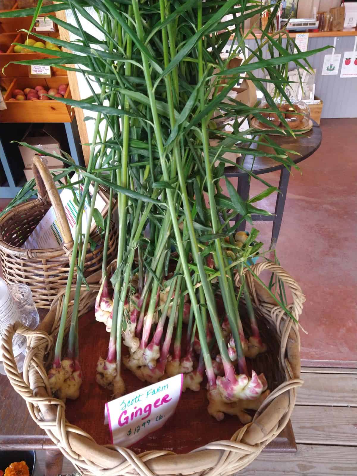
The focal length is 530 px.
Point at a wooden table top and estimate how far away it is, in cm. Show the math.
Pixel: (286, 142)
Opposite edges: (225, 175), (321, 135)
Apparent span = √((321 − 225)² + (175 − 135)²) = 104 px
Physical span ≈ 42.7 cm
Depth = focal length × physical span / apparent span = 530 × 42.7 / 104 = 217.6 cm
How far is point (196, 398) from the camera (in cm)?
121.6
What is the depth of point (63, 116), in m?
2.835
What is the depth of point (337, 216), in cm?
297.3
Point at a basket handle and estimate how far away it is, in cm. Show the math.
Pixel: (53, 198)
Opposite edges: (34, 156), (71, 252)
Apparent span = √((71 − 34)² + (252 − 156)²) = 103 px
Physical span ≈ 23.6 cm
Depth = focal length × physical span / apparent span = 530 × 23.6 / 103 = 121.4 cm
